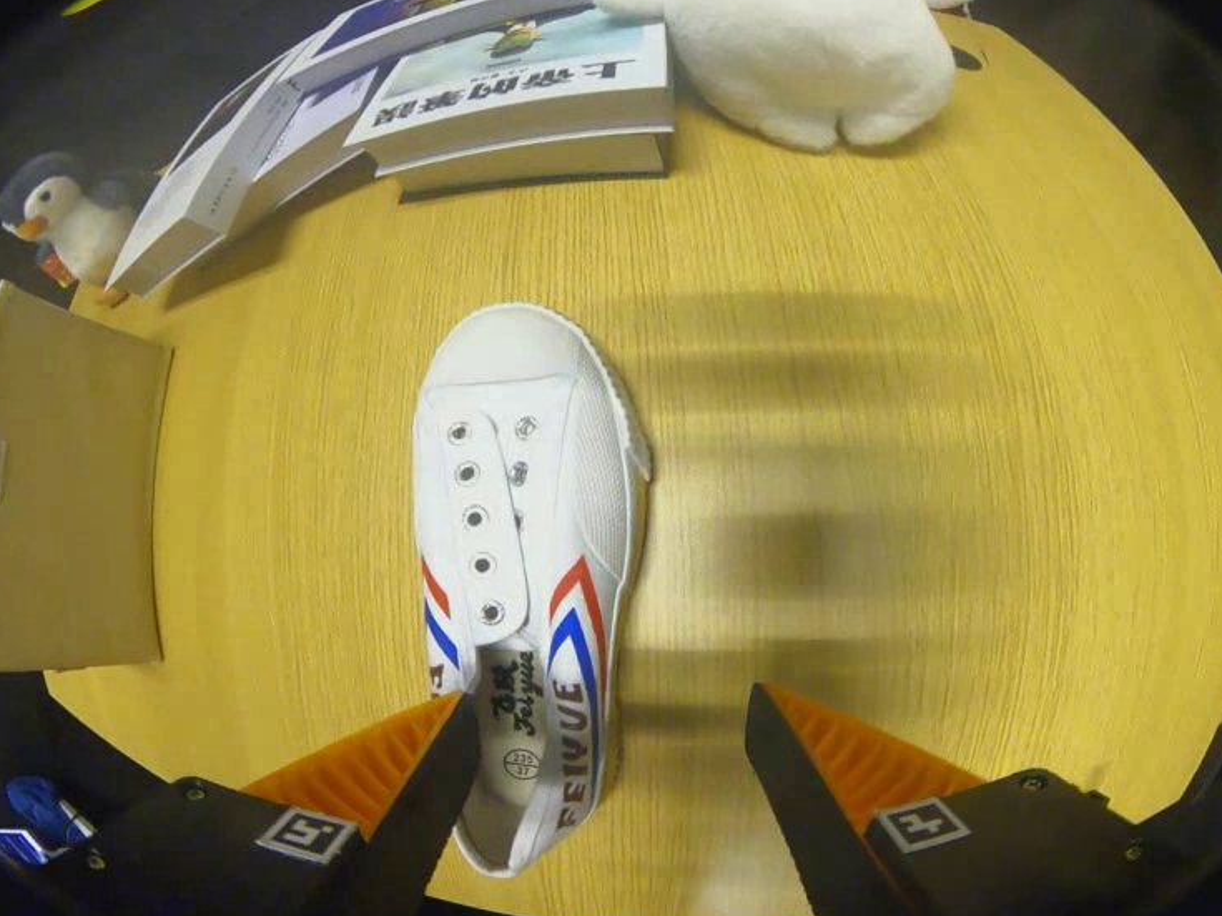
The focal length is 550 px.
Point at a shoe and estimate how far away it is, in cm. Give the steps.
Pixel: (532, 467)
Edges: (423, 592), (627, 588)
Size in pixels = √((627 - 423)² + (592 - 588)²) = 204 px
True size ≈ 7.2 cm
Depth = focal length · true size / size in pixels = 550 · 7.2 / 204 = 19.4 cm
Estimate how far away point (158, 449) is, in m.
0.31
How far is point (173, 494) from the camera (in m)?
0.30
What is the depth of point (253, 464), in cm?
28.1
